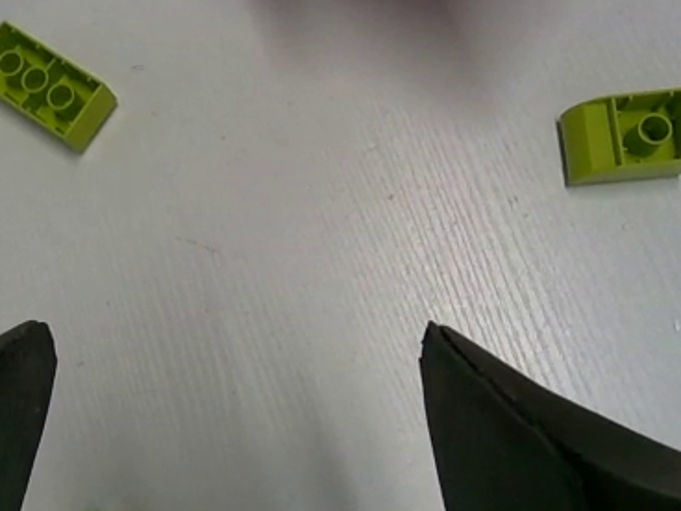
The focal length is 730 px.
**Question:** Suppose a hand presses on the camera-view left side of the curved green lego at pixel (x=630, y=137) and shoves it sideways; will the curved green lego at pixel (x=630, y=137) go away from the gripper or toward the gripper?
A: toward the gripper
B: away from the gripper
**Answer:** B

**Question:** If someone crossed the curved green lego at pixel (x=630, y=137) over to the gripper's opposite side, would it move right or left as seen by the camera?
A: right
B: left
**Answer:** B

